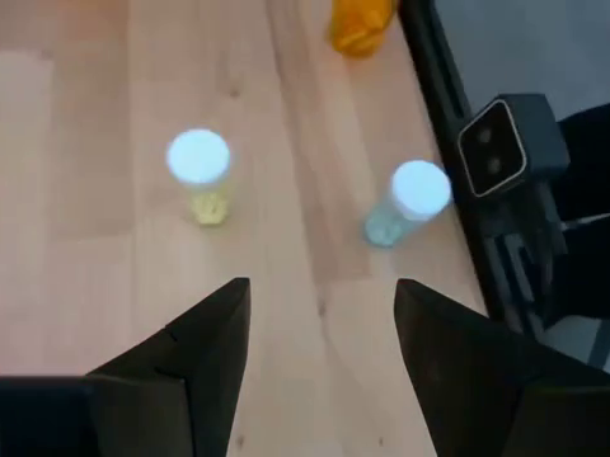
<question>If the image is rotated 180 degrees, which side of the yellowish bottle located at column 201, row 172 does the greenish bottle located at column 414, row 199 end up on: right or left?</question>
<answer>left</answer>
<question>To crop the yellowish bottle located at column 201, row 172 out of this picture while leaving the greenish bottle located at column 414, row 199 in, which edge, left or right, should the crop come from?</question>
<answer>left</answer>
